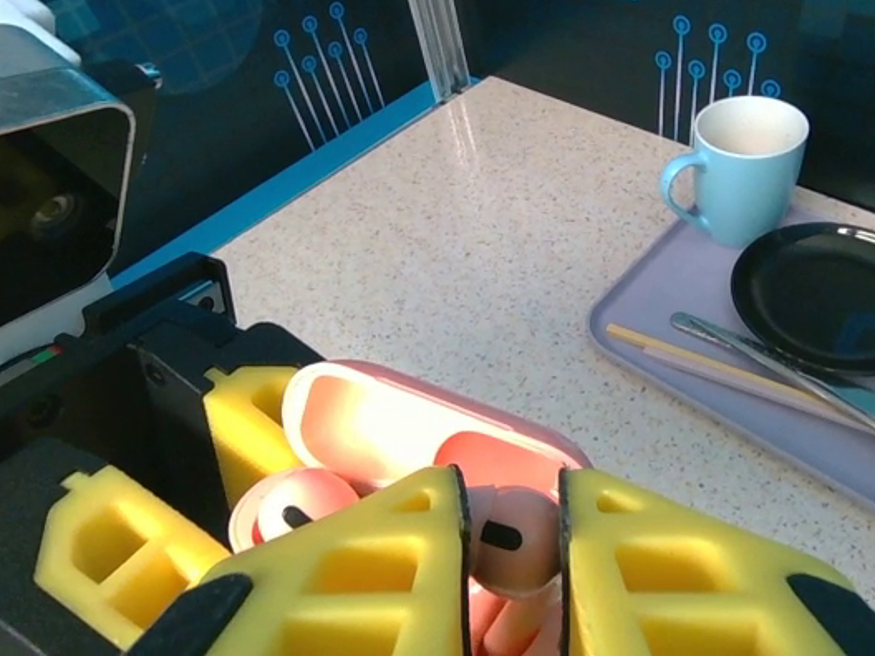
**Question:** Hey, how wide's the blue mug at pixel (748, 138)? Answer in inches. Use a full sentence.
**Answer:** Width-wise, the blue mug at pixel (748, 138) comes in at 3.7 in.

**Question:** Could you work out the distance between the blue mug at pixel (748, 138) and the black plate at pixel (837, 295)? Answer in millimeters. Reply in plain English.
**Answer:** Straight-line distance, the blue mug at pixel (748, 138) to the black plate at pixel (837, 295): 142 mm.

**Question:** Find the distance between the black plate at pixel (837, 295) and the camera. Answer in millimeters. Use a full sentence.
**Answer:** The camera is separated from the black plate at pixel (837, 295) by 482 mm.

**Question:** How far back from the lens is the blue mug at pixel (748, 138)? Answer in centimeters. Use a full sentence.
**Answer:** From where the picture was taken, the blue mug at pixel (748, 138) is about 52.3 cm away.

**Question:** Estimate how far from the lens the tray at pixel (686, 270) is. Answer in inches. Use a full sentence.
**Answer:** Along the camera's viewing axis, the tray at pixel (686, 270) is 21.1 in out.

